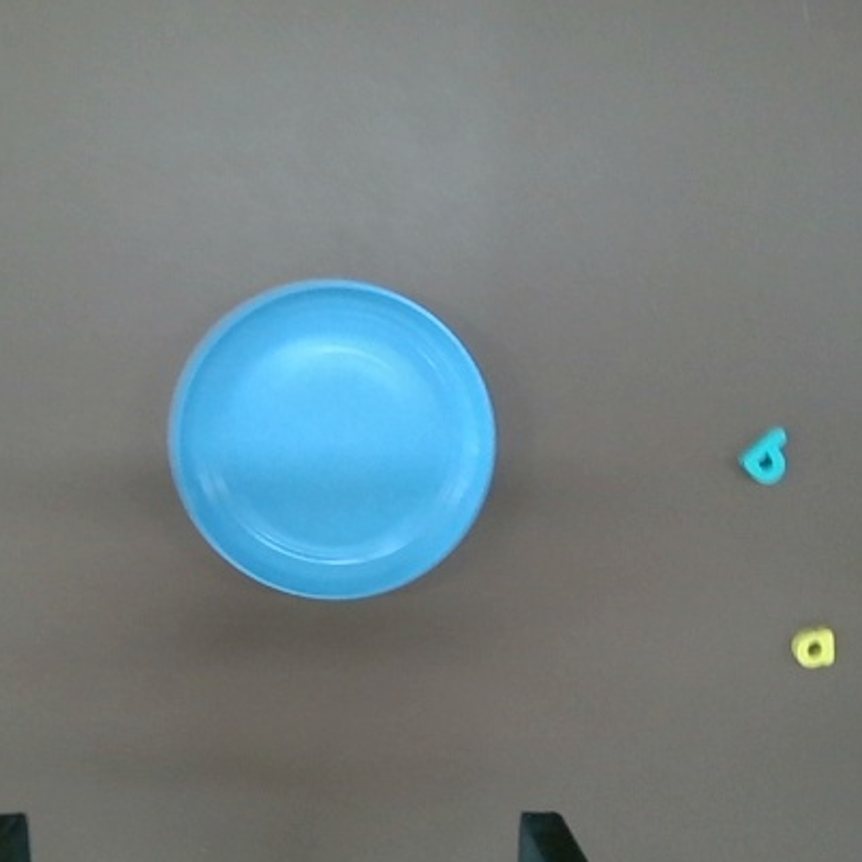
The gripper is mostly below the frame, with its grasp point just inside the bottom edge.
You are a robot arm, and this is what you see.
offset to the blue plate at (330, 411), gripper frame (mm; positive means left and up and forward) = (-10, 97, 366)
